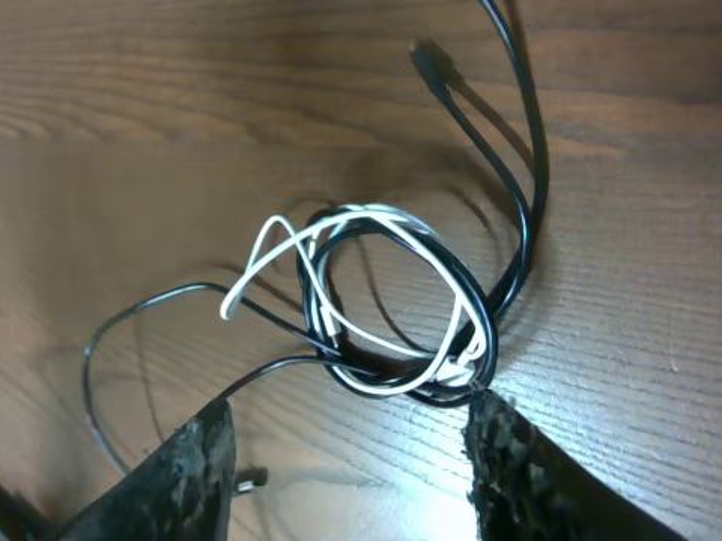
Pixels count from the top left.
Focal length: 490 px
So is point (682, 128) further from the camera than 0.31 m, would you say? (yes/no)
No.

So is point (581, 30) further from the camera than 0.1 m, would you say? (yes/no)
Yes.

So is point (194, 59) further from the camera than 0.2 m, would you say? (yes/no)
Yes.

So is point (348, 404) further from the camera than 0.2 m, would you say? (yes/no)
Yes.

